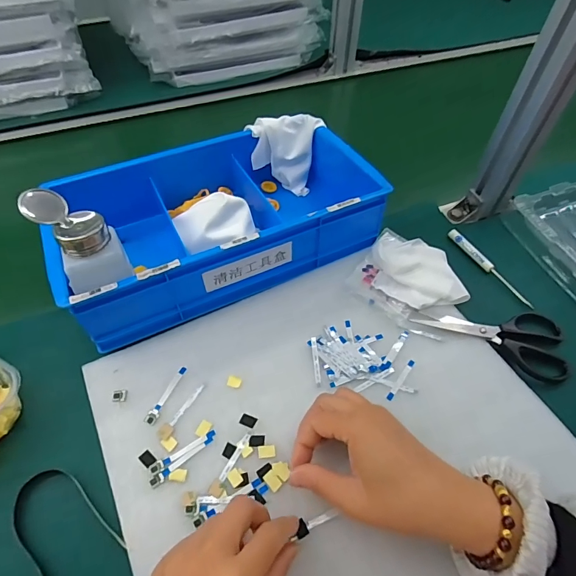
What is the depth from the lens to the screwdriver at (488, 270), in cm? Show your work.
Opposite edges: (449, 231), (533, 309)
Real size across the line of sight: about 13.8 cm
Apparent size = sqrt((533 - 449)^2 + (309 - 231)^2) = 115 px
Focal length: about 390 px
Distance from the camera = focal length * real size / apparent size = 390 * 13.8 / 115 = 46.8 cm
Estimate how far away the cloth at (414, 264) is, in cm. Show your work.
Opposite edges: (371, 249), (470, 298)
Real size across the line of sight: about 12.7 cm
Apparent size = sqrt((470 - 371)^2 + (298 - 249)^2) = 110 px
Distance from the camera = focal length * real size / apparent size = 390 * 12.7 / 110 = 45.0 cm
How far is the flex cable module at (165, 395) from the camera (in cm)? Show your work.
Opposite edges: (185, 367), (147, 423)
Real size across the line of sight: about 6.5 cm
Apparent size = sqrt((185 - 147)^2 + (423 - 367)^2) = 68 px
Distance from the camera = focal length * real size / apparent size = 390 * 6.5 / 68 = 37.3 cm
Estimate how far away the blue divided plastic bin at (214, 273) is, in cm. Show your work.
Opposite edges: (48, 276), (391, 184)
Real size across the line of sight: about 41.5 cm
Apparent size = sqrt((391 - 48)^2 + (276 - 184)^2) = 355 px
Distance from the camera = focal length * real size / apparent size = 390 * 41.5 / 355 = 45.6 cm
